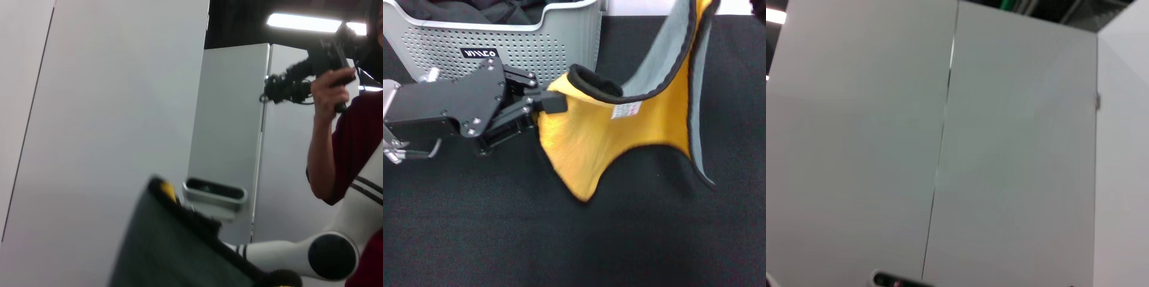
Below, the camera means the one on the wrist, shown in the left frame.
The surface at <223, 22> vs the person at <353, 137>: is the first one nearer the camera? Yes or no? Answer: no
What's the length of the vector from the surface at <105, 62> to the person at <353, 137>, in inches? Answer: approx 25.2 inches
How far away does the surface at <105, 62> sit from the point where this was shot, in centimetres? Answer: The surface at <105, 62> sits about 90.7 centimetres away.
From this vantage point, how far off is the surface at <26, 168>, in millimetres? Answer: Approximately 846 millimetres.
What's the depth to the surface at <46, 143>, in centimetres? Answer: 86.1 centimetres or so.
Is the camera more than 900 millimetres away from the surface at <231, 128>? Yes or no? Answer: yes
